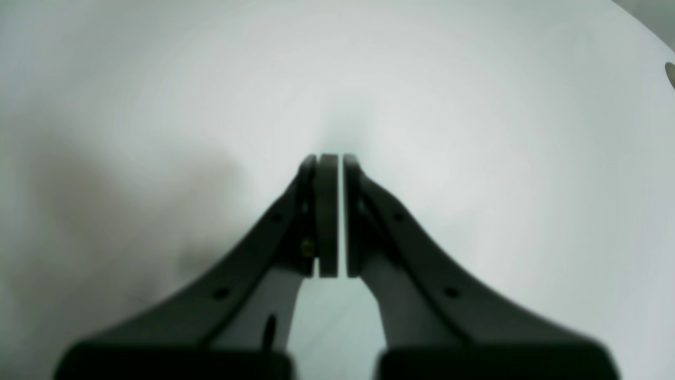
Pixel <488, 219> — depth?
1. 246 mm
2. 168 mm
1. 246 mm
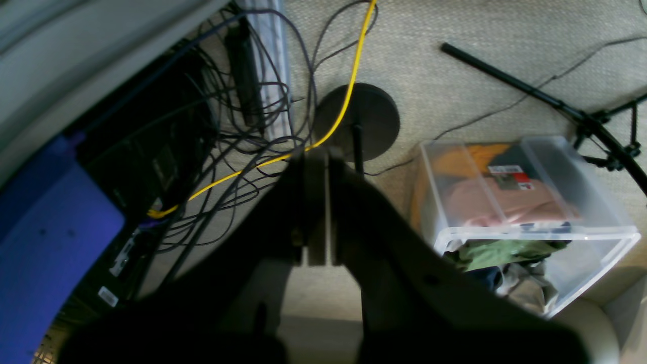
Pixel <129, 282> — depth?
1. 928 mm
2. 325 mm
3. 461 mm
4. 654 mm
3. 461 mm
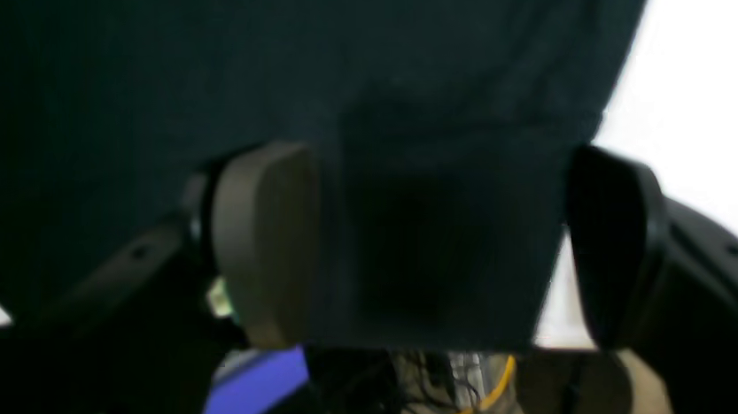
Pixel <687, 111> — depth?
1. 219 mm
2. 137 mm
2. 137 mm
